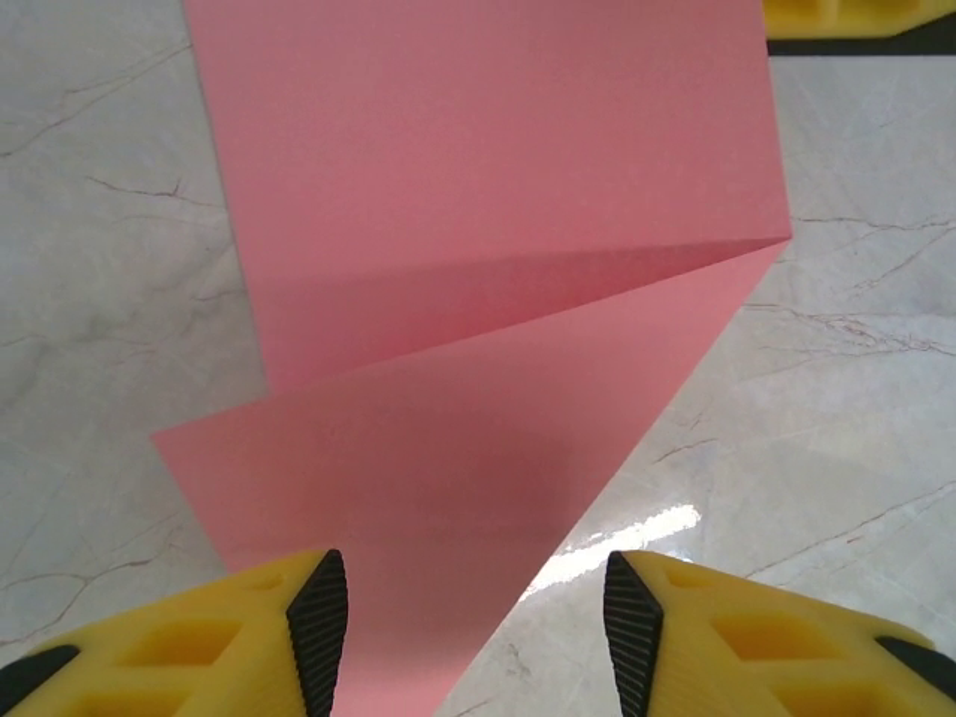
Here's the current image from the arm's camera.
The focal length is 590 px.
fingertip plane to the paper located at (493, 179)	71 mm.
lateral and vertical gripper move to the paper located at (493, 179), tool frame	Right: 5 mm; up: 51 mm.
